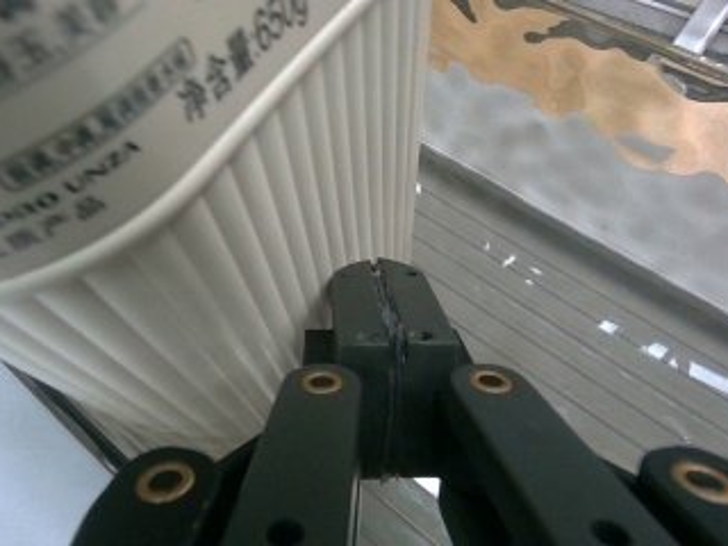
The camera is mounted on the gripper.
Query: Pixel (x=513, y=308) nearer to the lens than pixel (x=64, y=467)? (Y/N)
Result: N
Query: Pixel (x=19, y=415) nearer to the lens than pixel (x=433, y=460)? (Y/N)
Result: N
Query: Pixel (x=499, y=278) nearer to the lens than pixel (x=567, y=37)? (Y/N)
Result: N
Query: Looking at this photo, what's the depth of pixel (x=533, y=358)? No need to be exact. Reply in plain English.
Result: The estimated depth of pixel (x=533, y=358) from the camera is 7 inches.
